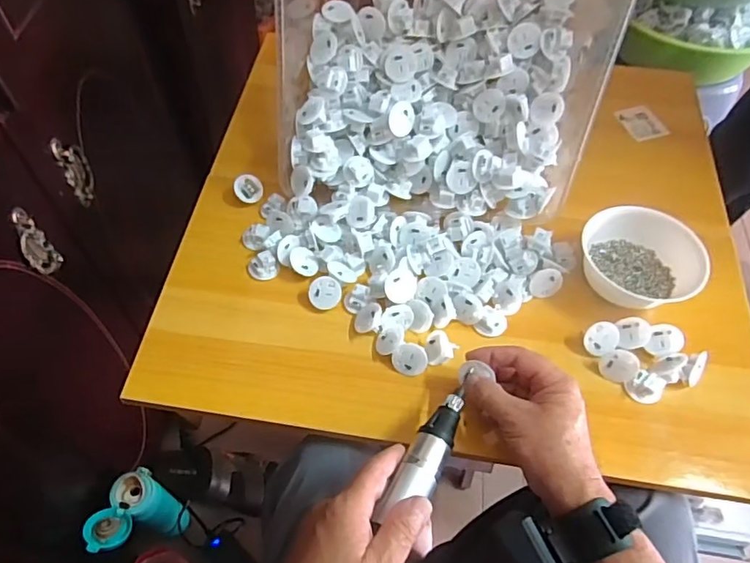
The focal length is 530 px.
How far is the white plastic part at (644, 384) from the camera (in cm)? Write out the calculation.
Opposite edges: (630, 379), (661, 398)
Actual span: about 3.4 cm
Span in pixels = sqrt((661 - 630)^2 + (398 - 379)^2) = 36 px
Depth = focal length * actual span / span in pixels = 530 * 3.4 / 36 = 50.1 cm
